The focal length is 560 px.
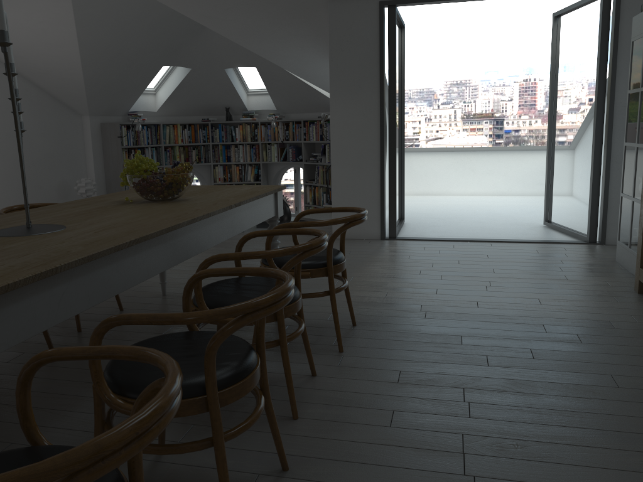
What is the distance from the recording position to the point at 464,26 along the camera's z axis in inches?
829

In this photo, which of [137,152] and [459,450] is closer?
[459,450]

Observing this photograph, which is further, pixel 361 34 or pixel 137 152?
pixel 361 34

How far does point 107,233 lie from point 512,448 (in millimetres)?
1701

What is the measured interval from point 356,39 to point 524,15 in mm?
17010

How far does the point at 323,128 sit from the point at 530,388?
7552 millimetres

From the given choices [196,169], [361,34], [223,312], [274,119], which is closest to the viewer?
[223,312]

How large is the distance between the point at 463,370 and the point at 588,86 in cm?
2856

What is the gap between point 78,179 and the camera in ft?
29.3

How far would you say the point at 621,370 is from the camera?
8.71 feet

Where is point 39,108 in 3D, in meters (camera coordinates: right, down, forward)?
(-4.09, -1.69, 8.08)

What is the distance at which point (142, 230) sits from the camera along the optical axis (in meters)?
2.15

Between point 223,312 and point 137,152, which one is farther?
point 137,152

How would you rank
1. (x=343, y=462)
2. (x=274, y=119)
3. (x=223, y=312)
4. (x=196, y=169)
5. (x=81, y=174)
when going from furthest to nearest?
(x=196, y=169)
(x=274, y=119)
(x=81, y=174)
(x=343, y=462)
(x=223, y=312)

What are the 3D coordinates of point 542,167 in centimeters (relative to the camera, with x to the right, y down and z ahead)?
(361, -93, 911)

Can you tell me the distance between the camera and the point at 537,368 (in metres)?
2.70

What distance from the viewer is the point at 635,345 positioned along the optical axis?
2947mm

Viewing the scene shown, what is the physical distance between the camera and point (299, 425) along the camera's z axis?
2.23 m

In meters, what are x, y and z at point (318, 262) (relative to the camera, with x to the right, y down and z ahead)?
(-0.02, 0.20, 2.93)

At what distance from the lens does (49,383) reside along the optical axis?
2.66 metres

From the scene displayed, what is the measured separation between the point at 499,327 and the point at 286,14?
162 inches

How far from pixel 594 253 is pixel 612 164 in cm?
90

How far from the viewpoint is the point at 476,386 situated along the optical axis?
252 centimetres
